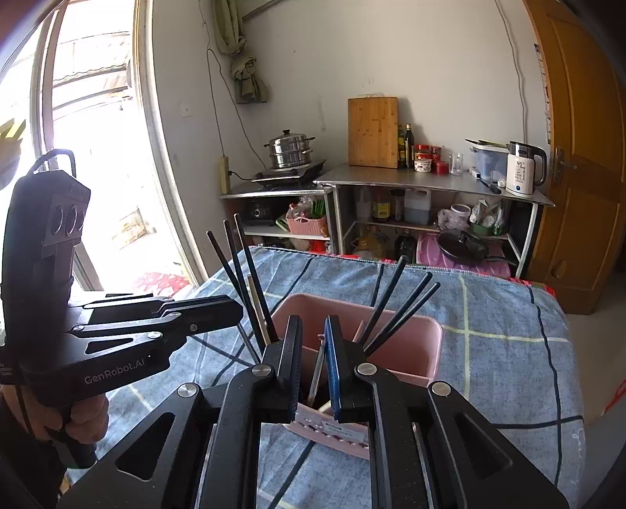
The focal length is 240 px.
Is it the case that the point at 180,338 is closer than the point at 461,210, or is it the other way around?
the point at 180,338

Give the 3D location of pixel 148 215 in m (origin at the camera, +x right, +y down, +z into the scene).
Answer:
(-2.459, -0.719, 2.995)

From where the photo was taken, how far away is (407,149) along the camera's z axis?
1194mm

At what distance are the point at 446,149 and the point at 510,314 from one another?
3.924 ft

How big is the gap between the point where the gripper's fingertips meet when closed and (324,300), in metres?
0.10

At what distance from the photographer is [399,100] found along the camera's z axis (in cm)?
109.6

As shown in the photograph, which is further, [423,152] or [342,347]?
[423,152]

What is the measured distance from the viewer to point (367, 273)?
1.553 feet

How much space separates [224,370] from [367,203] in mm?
1275

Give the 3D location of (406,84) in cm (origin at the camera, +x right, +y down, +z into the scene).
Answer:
(54.8, -102.6, 102.2)

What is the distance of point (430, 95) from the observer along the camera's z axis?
3.275 feet

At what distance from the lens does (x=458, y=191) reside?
0.85 m

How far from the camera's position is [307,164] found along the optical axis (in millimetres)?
1283

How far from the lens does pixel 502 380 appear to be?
218 mm

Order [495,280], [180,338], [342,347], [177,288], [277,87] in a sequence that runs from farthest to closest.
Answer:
1. [177,288]
2. [277,87]
3. [495,280]
4. [180,338]
5. [342,347]

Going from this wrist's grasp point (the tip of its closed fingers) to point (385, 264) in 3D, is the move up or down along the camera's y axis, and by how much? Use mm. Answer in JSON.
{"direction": "up", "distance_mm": 33}

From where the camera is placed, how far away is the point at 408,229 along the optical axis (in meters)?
1.40

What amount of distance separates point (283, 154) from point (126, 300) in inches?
50.13

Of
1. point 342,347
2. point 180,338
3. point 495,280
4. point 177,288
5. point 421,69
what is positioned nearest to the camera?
point 342,347

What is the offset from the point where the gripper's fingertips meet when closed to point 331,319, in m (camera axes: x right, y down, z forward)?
(0.009, -0.009, -0.015)

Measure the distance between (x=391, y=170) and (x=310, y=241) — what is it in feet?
2.30

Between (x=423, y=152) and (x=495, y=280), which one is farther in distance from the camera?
(x=423, y=152)

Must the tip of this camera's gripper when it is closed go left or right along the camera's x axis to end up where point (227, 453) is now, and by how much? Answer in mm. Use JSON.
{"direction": "left", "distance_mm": 21}

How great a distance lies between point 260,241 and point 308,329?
1471 mm

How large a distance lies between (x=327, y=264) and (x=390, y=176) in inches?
32.23

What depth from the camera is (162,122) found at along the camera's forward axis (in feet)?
3.04

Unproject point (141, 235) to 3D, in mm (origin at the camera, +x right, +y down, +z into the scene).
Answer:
(-2784, -457, 3206)
